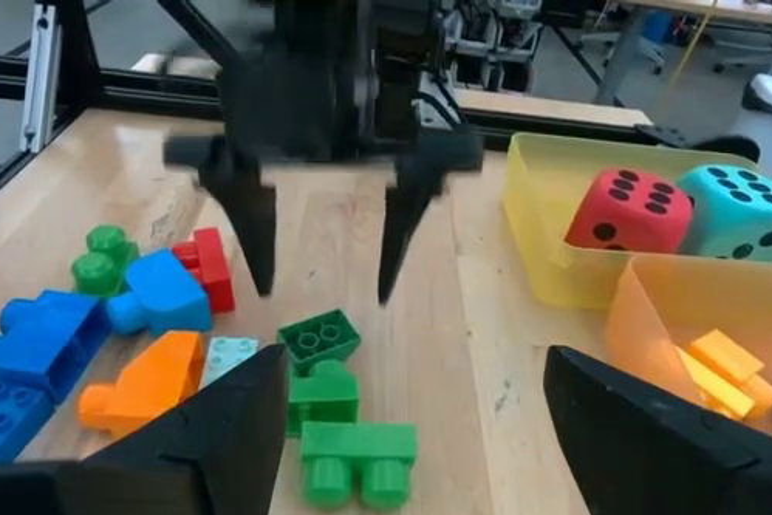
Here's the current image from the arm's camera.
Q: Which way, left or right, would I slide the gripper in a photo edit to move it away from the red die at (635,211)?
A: left
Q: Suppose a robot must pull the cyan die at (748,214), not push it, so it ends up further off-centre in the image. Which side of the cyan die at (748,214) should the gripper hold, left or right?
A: right
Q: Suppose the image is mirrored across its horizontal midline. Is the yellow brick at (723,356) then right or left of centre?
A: right
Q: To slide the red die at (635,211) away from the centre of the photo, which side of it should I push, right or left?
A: left
